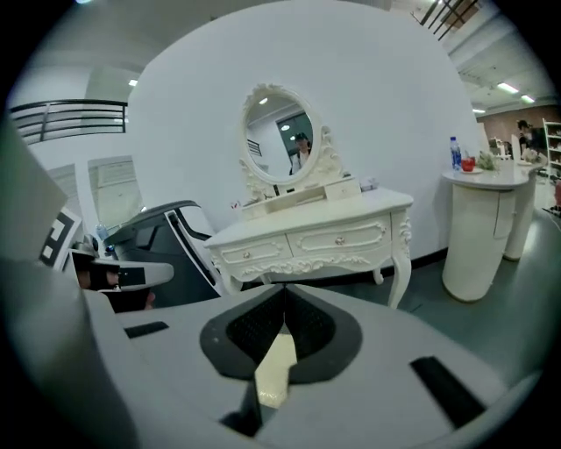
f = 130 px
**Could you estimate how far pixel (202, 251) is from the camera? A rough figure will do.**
0.79 m.

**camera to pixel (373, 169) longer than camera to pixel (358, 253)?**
Yes.

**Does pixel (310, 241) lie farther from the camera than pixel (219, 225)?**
No.

